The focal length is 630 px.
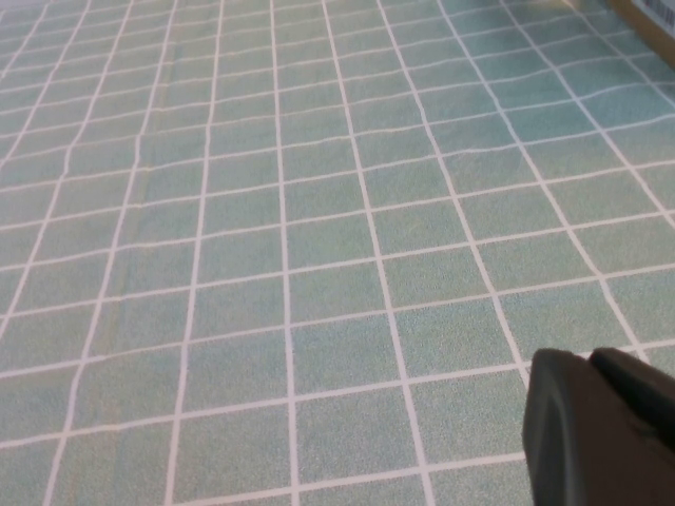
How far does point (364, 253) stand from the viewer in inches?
12.70

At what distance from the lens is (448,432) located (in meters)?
0.242

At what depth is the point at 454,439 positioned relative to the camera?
0.240 meters

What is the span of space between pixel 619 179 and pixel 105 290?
0.273m

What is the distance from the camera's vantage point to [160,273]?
0.333 metres

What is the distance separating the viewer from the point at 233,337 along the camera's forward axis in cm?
29.3

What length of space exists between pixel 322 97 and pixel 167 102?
117 millimetres

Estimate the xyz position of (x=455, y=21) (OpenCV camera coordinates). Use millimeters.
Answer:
(95, -189, 503)

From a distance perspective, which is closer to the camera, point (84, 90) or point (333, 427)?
point (333, 427)

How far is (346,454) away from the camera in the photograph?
0.241 meters

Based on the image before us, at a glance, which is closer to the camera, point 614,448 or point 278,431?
point 614,448

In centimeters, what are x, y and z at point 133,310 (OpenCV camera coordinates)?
(-9.9, 2.4, 31.6)

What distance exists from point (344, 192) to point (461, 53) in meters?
0.173

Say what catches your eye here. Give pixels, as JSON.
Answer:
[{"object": "box", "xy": [648, 12]}]

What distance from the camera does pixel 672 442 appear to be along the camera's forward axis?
3.20 inches

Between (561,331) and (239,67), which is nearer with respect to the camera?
(561,331)

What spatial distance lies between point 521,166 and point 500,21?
19.0 cm

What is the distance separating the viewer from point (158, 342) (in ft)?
0.978
